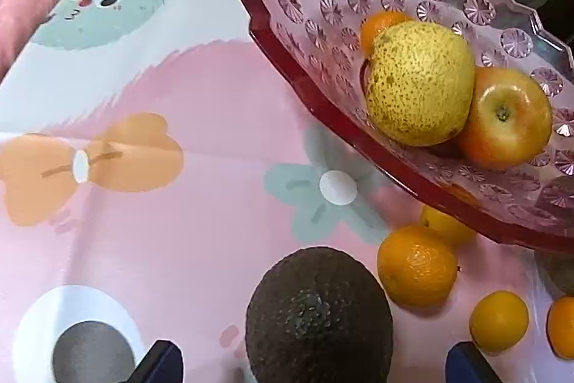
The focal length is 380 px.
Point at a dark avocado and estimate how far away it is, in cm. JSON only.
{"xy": [317, 321], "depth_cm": 11.8}
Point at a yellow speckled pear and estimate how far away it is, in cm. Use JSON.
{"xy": [421, 66], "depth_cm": 16.7}
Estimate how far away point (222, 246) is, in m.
0.175
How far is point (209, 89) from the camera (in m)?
0.202
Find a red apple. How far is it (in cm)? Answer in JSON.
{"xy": [509, 124], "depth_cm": 18.8}
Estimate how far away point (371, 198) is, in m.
0.206
